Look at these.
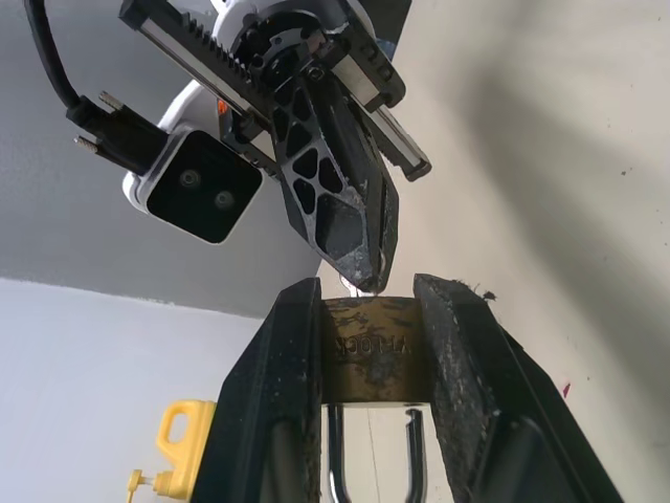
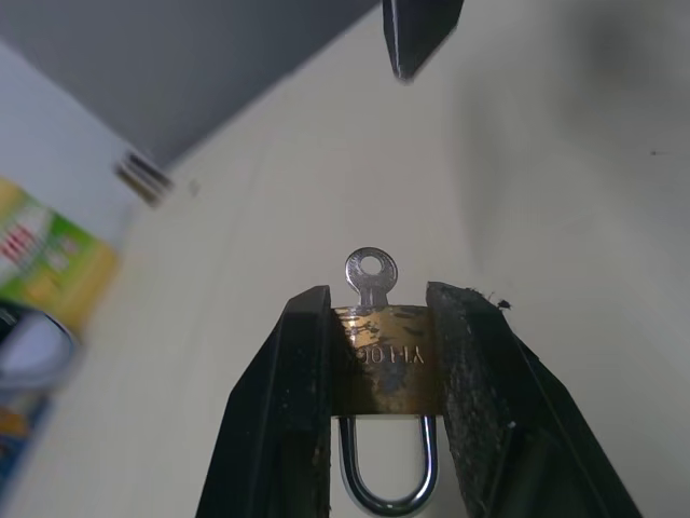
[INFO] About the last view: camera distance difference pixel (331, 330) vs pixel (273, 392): 27 mm.
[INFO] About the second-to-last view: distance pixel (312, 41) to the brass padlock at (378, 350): 106 mm.
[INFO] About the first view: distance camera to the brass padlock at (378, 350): 90 mm.
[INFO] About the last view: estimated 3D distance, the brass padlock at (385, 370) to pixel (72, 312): 546 mm.
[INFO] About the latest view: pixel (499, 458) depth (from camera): 60 mm.
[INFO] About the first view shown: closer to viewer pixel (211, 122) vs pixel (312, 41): Pixel (312, 41).
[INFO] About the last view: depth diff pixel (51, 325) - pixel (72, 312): -68 mm.
